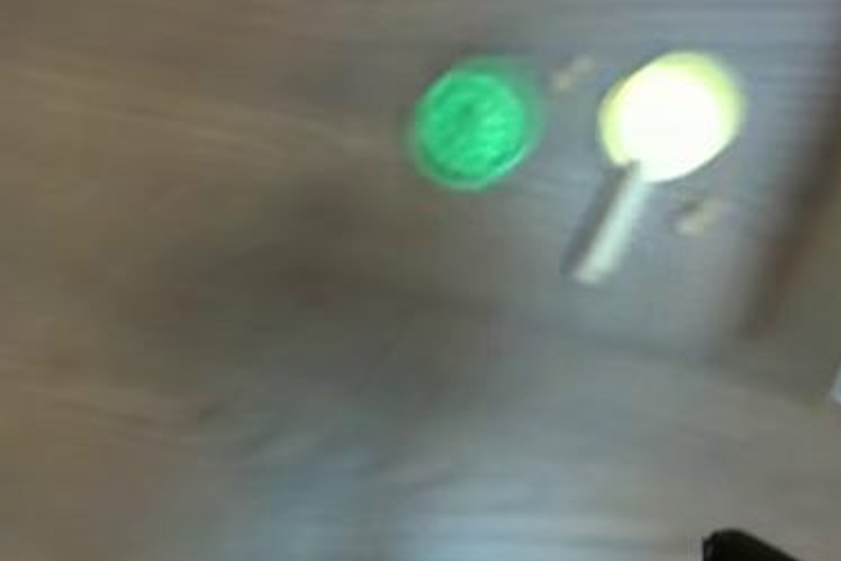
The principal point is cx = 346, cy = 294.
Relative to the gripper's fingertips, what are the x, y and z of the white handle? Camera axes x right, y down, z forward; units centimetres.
11.8, -5.6, 23.7
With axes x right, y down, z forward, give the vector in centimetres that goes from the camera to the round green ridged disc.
5.9, -8.3, 32.2
